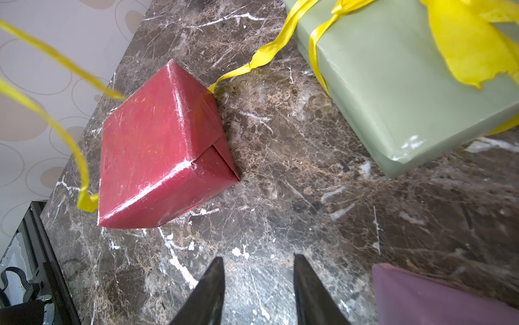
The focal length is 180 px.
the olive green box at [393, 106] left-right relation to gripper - right
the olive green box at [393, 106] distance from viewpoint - 108 millimetres
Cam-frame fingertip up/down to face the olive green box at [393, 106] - up
